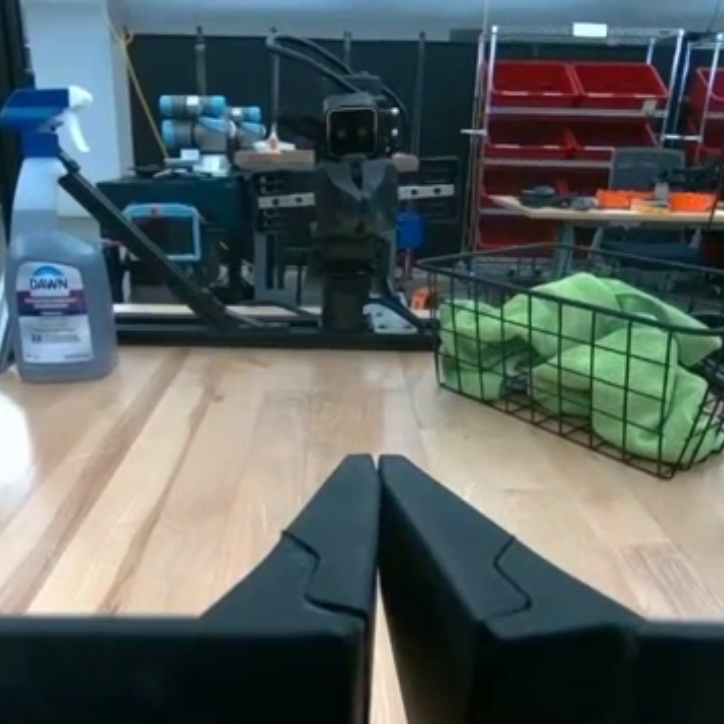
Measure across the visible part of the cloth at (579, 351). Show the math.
Real span ≈ 22.2 cm
Edge pixels: (448, 303), (705, 397)
Apparent span = √((705 − 448)² + (397 − 303)²) = 274 px
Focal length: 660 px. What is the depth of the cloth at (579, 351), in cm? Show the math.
Depth = focal length × real span / apparent span = 660 × 22.2 / 274 = 53.5 cm
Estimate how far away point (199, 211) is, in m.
2.517
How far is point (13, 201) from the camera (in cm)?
61.0
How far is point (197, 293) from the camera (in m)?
0.737
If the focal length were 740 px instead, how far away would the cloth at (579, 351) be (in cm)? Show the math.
Depth = focal length × real span / apparent span = 740 × 22.2 / 274 = 60.0 cm
